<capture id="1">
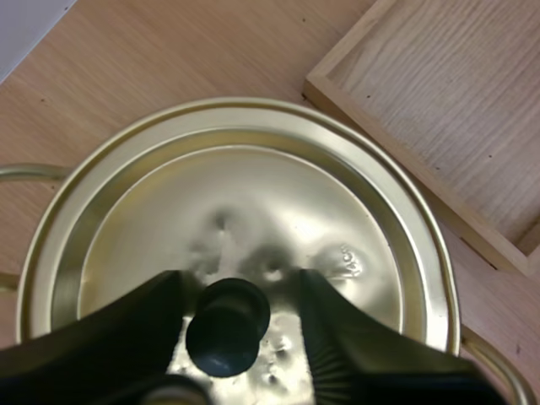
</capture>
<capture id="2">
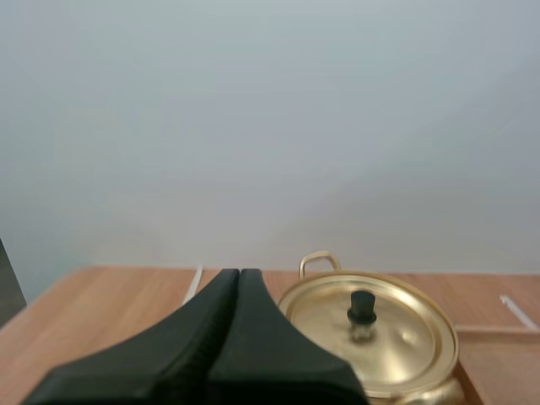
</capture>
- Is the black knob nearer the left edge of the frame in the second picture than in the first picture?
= no
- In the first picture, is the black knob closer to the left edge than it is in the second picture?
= yes
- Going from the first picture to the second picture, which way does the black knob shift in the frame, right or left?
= right
